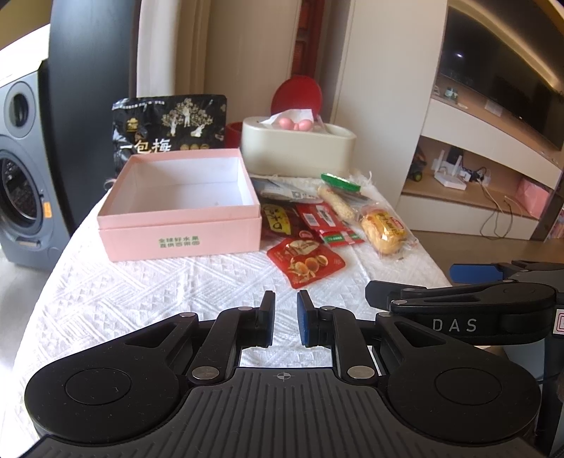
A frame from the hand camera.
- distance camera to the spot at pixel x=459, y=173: 151.3 centimetres
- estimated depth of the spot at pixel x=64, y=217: 67.2 centimetres
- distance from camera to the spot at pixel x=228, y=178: 46.7 centimetres
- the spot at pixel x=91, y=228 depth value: 32.8 centimetres
